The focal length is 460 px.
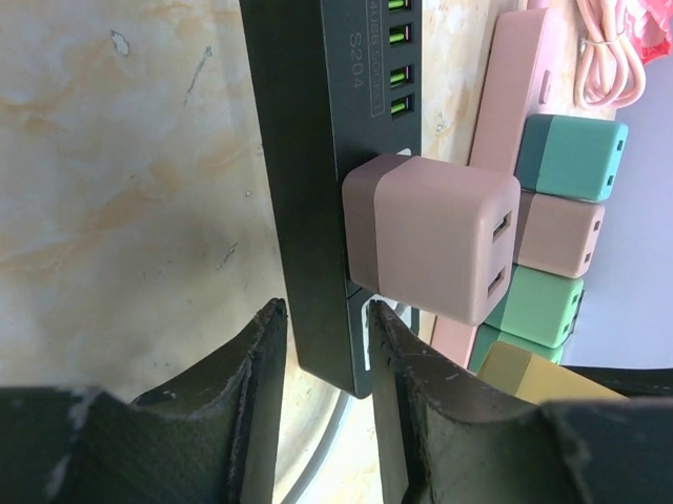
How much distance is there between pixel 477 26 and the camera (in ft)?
0.781

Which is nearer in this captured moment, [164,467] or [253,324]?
[164,467]

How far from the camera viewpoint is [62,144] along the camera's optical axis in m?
0.103

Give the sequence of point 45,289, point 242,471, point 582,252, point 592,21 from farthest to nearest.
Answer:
point 592,21, point 582,252, point 45,289, point 242,471

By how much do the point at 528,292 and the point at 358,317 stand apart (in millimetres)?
140

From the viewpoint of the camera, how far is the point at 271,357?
105mm

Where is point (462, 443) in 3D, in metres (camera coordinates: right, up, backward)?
(0.014, -0.021, -0.049)

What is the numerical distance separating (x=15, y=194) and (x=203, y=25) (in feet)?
0.212

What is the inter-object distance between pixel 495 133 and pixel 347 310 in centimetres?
15.8

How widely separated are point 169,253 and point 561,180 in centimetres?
20.3

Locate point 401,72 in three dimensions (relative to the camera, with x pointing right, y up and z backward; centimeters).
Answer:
(2.1, 5.9, -15.0)

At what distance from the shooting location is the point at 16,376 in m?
0.109

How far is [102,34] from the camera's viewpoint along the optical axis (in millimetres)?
104

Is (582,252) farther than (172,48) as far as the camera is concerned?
Yes

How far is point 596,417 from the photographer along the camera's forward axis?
1.31 inches

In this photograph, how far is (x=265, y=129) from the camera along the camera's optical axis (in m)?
0.144

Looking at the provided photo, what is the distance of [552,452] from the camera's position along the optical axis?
3.6cm

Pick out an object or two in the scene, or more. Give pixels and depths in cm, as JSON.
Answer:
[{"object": "black power strip", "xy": [326, 158], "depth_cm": 13.4}]
